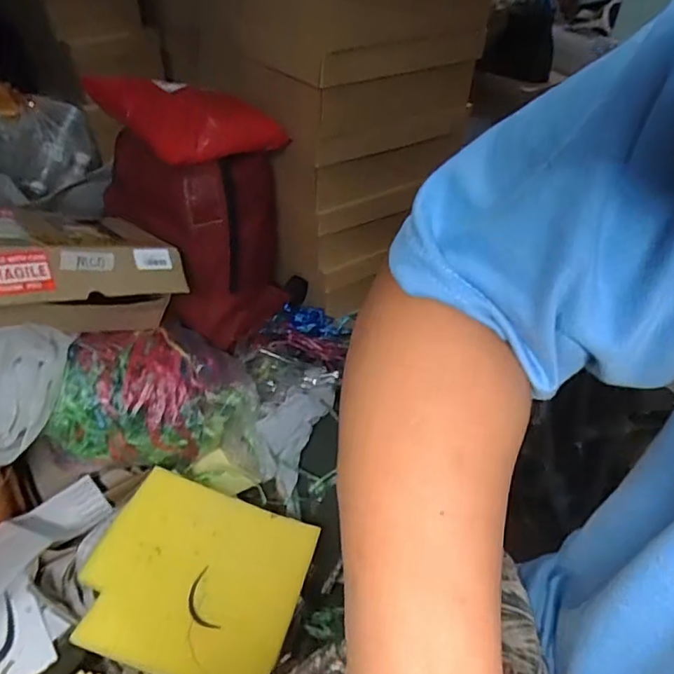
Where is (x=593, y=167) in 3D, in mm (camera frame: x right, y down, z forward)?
(85, -56, 178)

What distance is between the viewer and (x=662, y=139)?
169 millimetres

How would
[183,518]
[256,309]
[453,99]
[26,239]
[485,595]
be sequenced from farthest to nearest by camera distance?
1. [256,309]
2. [453,99]
3. [183,518]
4. [26,239]
5. [485,595]

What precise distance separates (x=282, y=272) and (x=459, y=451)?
0.876 metres

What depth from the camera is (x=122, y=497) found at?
0.884 metres

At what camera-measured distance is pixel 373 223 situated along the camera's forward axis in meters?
0.925

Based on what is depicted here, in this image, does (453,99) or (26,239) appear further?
(453,99)

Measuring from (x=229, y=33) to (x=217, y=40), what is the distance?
4.4 cm

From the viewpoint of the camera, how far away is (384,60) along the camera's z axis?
2.412ft

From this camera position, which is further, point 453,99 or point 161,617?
point 453,99

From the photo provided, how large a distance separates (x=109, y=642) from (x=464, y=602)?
62.0cm

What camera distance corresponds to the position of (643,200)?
0.577 feet

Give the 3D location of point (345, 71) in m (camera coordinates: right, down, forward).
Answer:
(0.012, -0.355, 0.718)

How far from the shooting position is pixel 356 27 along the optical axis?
0.688 m

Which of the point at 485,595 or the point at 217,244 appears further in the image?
the point at 217,244

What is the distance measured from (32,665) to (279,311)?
0.627 m

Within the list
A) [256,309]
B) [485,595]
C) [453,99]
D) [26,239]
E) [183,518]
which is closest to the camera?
[485,595]

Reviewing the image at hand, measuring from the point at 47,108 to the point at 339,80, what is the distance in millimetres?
677

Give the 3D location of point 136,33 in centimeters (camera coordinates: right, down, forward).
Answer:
(-44.2, -67.0, 119.1)

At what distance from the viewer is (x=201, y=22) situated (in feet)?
3.179

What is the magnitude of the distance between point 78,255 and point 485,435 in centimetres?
61.2

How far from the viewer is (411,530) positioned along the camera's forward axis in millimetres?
199

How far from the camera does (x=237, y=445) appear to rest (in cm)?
87.0
